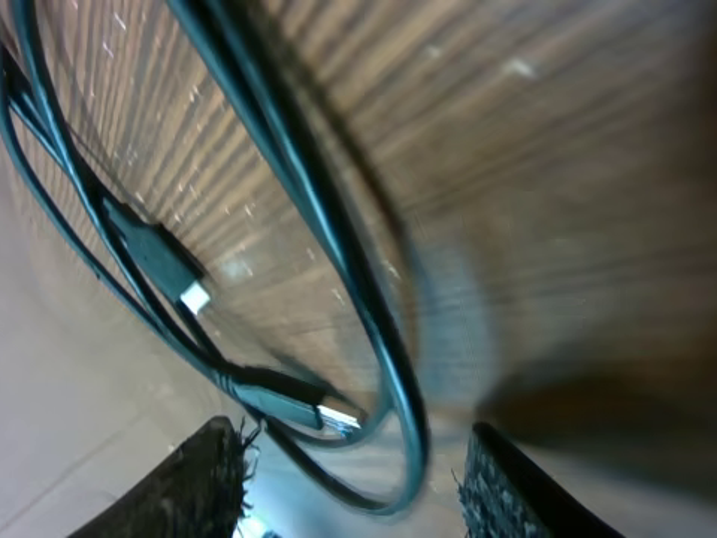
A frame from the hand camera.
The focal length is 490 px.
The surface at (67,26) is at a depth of 0.108 m.
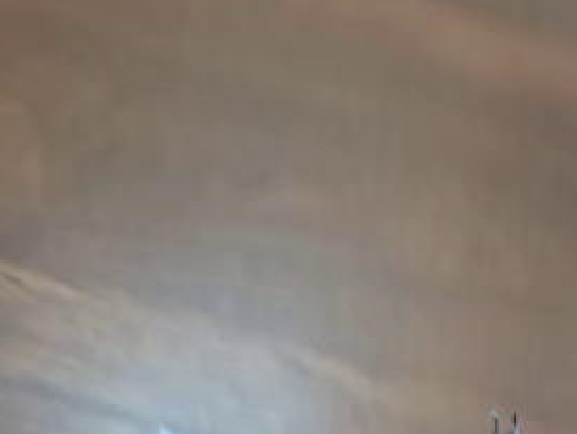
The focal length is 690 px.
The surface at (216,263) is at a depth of 0.489 m.
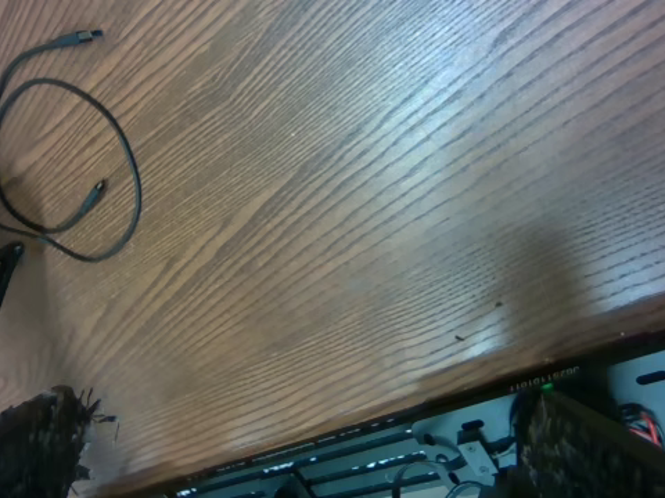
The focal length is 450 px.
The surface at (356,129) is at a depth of 0.301 m.
